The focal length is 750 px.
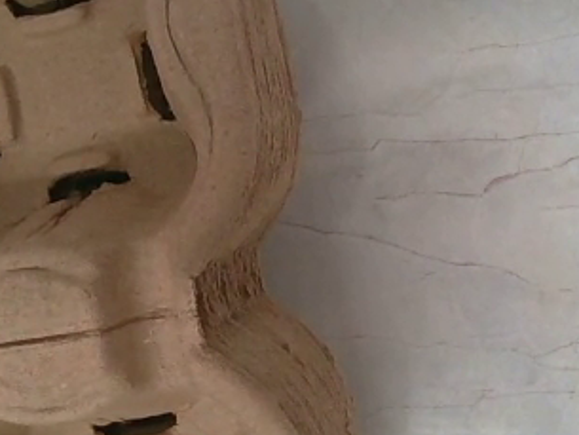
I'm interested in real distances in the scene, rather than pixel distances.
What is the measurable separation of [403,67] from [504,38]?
0.029 m

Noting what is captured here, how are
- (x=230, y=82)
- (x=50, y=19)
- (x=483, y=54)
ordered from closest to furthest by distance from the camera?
(x=230, y=82)
(x=50, y=19)
(x=483, y=54)

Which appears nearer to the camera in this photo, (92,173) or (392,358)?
(92,173)

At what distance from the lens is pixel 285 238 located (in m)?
0.234

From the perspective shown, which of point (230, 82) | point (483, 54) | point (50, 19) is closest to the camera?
point (230, 82)

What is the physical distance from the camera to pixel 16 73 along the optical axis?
18.6 cm

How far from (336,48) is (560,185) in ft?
0.252

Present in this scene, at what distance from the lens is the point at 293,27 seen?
0.230 metres

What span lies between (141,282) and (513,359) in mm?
126

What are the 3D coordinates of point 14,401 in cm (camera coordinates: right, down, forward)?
(-5.6, 3.7, 14.8)

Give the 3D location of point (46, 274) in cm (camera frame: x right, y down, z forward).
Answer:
(-4.8, 1.1, 14.5)

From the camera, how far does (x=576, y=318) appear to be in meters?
0.217

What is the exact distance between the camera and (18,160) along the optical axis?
0.188 m

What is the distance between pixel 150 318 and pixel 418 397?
0.112 meters

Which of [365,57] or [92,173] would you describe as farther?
[365,57]

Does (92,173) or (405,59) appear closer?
(92,173)

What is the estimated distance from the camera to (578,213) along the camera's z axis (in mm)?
215

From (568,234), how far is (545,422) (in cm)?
5.6

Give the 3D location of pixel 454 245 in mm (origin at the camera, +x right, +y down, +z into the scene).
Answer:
(49, 9, 223)

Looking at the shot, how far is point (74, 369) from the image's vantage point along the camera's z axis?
0.474 ft

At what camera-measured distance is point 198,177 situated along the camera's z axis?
14.1 centimetres

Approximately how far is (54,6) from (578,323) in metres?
0.168

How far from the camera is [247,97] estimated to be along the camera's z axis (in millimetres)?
138
